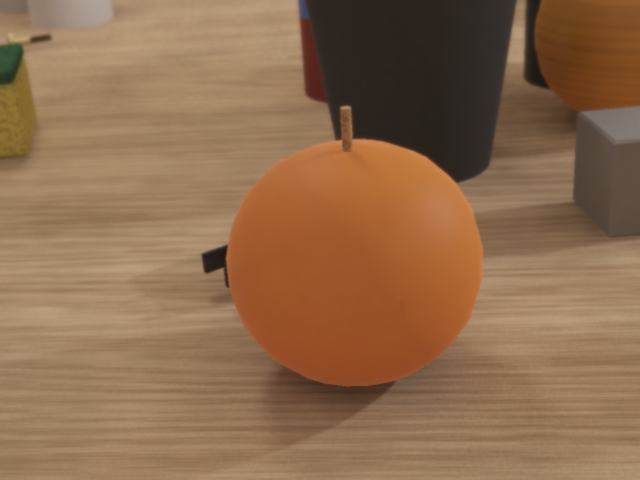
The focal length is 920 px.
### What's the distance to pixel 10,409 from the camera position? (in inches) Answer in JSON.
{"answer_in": 8.9}

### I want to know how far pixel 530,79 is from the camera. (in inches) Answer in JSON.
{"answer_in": 18.0}

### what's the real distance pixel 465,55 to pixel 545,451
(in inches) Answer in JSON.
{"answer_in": 6.3}

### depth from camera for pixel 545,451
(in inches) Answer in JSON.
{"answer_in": 7.8}

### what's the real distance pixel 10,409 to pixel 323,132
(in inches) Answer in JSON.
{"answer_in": 8.6}

